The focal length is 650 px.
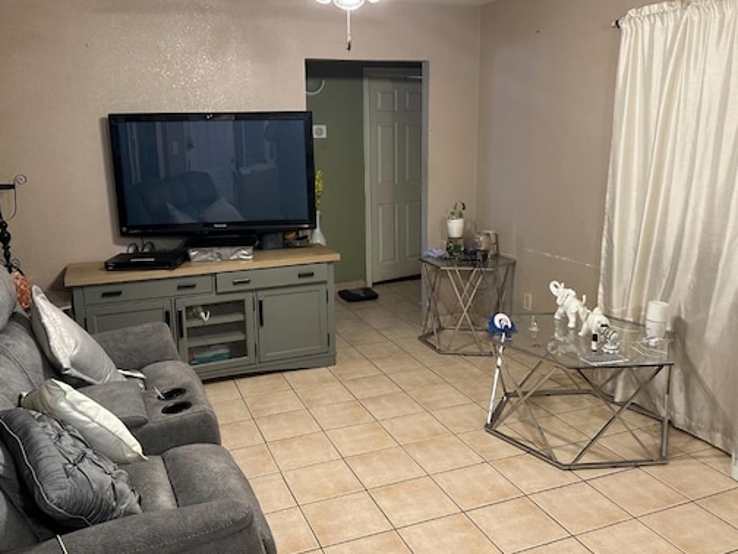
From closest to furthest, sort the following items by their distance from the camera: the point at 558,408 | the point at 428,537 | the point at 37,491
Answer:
1. the point at 37,491
2. the point at 428,537
3. the point at 558,408

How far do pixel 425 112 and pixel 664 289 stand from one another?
224 centimetres

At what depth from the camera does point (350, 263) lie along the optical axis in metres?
6.00

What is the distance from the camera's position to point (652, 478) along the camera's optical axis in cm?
287

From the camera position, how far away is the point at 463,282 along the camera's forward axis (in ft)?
16.2

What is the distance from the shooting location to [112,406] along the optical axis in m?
2.30

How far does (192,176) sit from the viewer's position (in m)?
4.03

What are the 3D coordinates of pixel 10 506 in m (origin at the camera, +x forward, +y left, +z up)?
(1.58, 0.85, -0.54)

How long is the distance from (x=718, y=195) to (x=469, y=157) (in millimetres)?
2258

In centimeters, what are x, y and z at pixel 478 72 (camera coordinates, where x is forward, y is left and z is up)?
(482, -82, 153)

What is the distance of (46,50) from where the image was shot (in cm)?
374

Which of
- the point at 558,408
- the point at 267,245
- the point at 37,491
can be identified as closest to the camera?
the point at 37,491

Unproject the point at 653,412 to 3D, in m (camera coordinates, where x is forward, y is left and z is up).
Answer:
(3.42, -1.48, -0.70)

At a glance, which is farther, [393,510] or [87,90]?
[87,90]

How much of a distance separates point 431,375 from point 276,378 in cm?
96

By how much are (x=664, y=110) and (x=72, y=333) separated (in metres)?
2.86

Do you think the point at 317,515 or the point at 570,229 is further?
the point at 570,229

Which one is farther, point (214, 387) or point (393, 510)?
point (214, 387)

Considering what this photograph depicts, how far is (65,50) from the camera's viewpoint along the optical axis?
12.4 feet

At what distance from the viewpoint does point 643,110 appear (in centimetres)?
327

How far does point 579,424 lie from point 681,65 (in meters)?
1.82

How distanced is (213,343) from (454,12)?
9.44 feet

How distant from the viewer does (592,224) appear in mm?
3843
